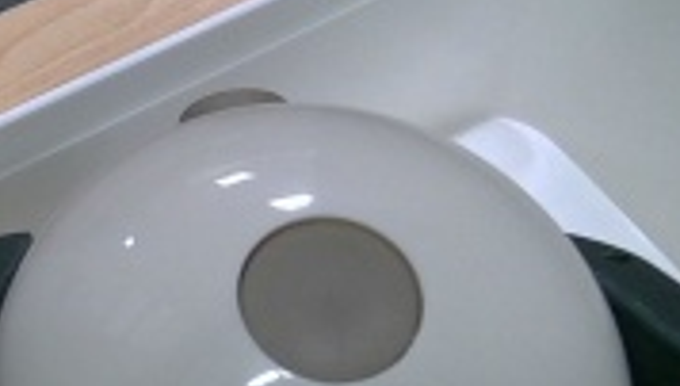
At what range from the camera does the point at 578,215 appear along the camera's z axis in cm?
27.8

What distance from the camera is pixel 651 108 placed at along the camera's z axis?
0.253 metres

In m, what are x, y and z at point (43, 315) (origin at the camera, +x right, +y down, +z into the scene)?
(-0.025, 0.011, 0.068)

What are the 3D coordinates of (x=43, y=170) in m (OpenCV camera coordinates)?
(-0.064, -0.005, 0.172)

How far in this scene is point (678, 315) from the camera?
0.276 feet

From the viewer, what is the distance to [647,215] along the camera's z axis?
0.890ft

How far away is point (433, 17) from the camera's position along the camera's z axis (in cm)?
22.8

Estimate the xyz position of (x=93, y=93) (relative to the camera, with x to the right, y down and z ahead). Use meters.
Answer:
(-0.051, -0.021, 0.167)

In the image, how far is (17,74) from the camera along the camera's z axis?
0.281 metres

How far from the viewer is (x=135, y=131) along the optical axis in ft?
0.598

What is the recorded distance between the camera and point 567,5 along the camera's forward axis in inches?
9.81

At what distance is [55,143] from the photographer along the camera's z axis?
16.9 centimetres
